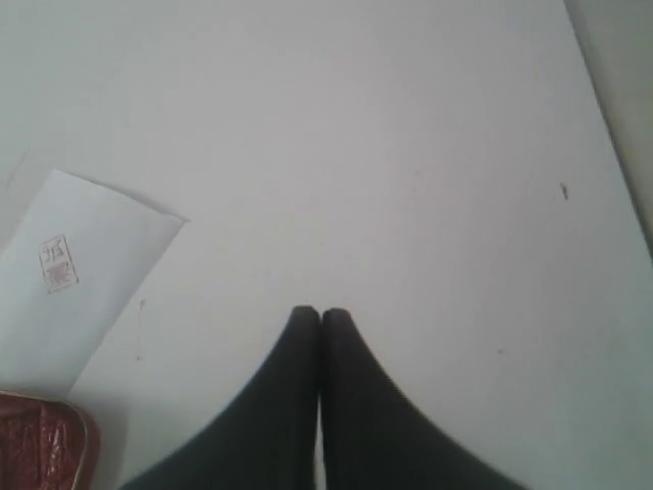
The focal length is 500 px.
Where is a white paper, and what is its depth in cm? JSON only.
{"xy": [87, 244], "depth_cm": 37.7}
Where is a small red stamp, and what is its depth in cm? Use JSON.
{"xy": [57, 267], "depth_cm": 36.9}
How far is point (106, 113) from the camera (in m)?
0.432
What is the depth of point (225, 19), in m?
0.479
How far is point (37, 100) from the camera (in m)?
0.438
